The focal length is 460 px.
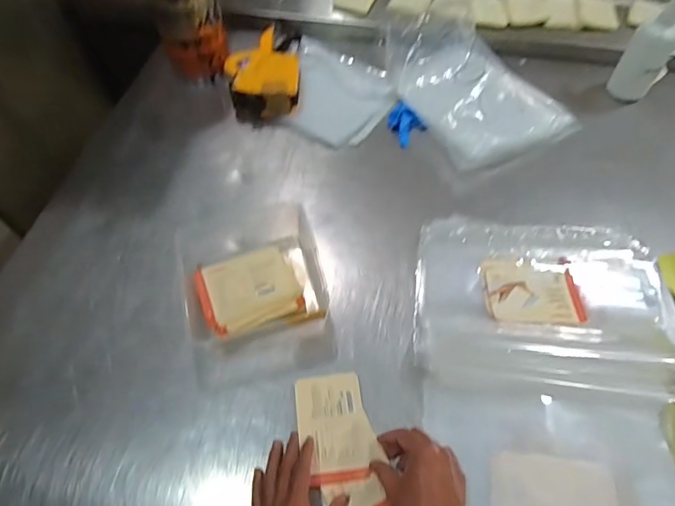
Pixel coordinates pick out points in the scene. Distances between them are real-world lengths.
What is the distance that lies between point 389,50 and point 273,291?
0.534m

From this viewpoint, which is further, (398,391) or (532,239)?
(532,239)

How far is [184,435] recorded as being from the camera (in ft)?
1.914

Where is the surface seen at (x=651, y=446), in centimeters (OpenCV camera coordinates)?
(37.8, 23.3, 55.2)

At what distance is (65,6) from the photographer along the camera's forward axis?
114.4 centimetres

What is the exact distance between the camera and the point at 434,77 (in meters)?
0.863

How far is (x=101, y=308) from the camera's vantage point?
2.163ft

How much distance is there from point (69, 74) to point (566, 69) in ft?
3.726

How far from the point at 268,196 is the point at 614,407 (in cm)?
57.2

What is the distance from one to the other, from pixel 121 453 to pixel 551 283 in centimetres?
62.2

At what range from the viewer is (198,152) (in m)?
0.883

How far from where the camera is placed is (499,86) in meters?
0.847

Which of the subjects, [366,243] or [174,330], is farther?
[366,243]

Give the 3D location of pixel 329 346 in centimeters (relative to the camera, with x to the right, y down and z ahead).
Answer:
(-1.1, 13.1, 64.2)

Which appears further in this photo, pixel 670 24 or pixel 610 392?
pixel 670 24

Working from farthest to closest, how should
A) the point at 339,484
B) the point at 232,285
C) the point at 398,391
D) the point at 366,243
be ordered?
1. the point at 366,243
2. the point at 232,285
3. the point at 398,391
4. the point at 339,484

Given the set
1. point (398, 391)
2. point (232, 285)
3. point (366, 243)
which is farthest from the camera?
point (366, 243)

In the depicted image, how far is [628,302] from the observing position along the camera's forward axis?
67.1 centimetres

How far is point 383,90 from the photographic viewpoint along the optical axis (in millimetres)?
918

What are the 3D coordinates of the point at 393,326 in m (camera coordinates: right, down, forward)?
(0.079, 0.104, 0.650)

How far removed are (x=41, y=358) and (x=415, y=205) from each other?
23.68 inches

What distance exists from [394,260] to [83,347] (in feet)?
1.521

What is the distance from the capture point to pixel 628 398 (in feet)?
1.883
